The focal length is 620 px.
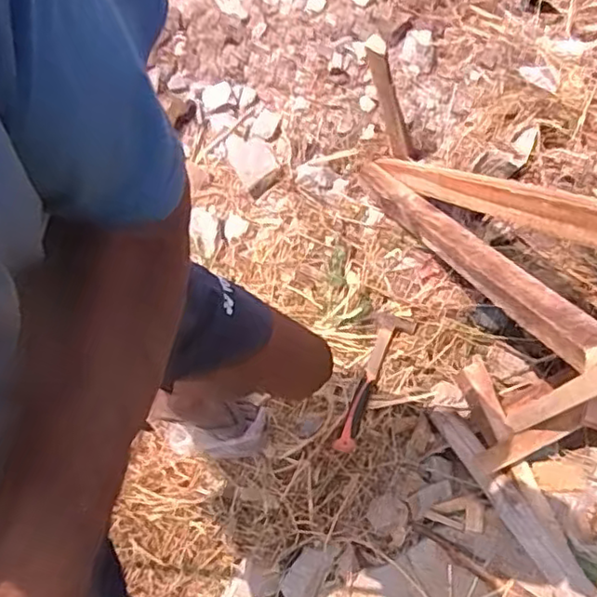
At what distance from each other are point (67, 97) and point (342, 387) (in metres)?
1.053

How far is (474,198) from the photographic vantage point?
1.121 metres

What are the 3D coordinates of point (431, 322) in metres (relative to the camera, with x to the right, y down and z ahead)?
(0.286, 0.052, 1.307)

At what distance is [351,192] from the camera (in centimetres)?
155.2

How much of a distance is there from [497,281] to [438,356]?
29.4 cm

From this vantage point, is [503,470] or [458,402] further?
[458,402]

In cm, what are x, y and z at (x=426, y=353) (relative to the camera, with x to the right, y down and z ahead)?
(27.3, 11.9, 128.7)

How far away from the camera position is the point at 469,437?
120.6 centimetres

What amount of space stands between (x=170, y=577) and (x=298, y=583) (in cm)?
24.4

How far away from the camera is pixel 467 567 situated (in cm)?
110.0

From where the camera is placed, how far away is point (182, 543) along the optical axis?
3.842 ft

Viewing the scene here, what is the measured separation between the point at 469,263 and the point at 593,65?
0.665 m

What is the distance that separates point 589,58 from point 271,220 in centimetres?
82.6

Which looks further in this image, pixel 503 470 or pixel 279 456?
pixel 279 456

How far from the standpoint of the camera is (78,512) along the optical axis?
263 millimetres

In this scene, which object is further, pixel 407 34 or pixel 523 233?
pixel 407 34

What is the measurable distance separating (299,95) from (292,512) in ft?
3.373

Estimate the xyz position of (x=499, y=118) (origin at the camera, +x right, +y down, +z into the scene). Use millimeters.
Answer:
(462, -405, 1424)

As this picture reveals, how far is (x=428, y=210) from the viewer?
1.315 metres

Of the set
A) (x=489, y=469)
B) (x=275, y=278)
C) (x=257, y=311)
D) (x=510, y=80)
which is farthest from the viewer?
(x=510, y=80)

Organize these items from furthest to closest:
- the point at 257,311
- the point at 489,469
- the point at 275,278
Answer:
1. the point at 275,278
2. the point at 489,469
3. the point at 257,311

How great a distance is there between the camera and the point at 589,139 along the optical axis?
1400 mm

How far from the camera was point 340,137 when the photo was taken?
5.367 ft
